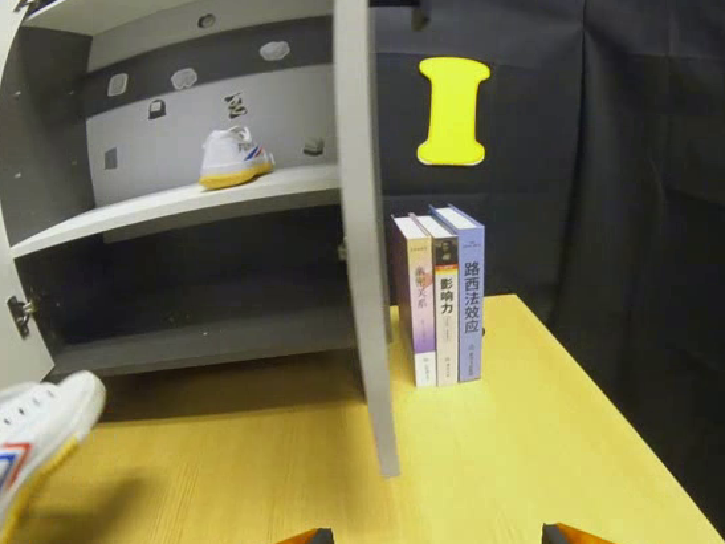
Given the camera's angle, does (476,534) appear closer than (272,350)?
Yes

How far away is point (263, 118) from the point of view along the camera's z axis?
0.664m

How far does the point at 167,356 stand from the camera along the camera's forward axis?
0.486 meters

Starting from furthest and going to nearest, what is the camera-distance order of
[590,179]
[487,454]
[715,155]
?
[590,179] > [715,155] > [487,454]

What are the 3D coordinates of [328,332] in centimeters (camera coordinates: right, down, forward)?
(-4.2, 8.0, 49.8)

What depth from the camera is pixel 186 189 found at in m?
0.587

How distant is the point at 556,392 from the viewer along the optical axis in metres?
0.540

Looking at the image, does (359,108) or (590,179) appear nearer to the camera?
(359,108)

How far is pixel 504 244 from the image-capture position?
3.254ft

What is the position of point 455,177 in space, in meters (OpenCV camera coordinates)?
(0.193, -0.240, 0.886)

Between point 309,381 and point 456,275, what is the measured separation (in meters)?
0.287

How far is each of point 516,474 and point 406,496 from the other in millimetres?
132

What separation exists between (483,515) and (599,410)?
0.256m

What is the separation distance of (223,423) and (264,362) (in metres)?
0.165

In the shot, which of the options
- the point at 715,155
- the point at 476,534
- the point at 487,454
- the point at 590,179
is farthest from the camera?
the point at 590,179

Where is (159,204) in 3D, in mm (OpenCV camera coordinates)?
(-229, -94, 432)

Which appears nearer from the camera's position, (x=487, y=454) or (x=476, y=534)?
(x=476, y=534)

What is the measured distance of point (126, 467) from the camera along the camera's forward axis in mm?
451

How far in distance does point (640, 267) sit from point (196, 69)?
1.020 metres

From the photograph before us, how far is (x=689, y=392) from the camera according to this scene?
66.6 cm

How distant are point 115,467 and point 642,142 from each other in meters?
1.187

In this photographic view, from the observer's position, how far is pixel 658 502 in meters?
0.312

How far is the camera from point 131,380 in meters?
0.662
